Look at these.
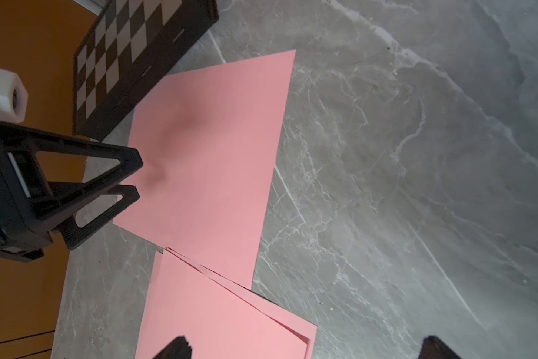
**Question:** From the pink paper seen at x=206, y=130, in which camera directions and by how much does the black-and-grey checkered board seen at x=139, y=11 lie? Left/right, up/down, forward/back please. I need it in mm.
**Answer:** left 105, up 158, forward 40

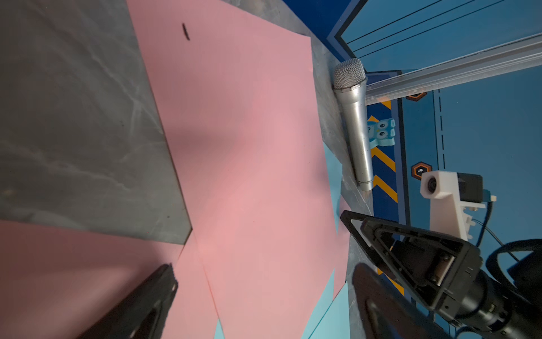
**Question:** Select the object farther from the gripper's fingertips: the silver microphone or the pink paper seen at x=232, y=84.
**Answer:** silver microphone

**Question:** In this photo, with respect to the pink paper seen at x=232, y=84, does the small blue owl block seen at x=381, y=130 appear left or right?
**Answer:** right

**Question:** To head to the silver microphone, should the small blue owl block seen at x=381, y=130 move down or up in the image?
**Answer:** up

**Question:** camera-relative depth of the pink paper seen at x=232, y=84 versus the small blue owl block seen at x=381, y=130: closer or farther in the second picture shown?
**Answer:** closer

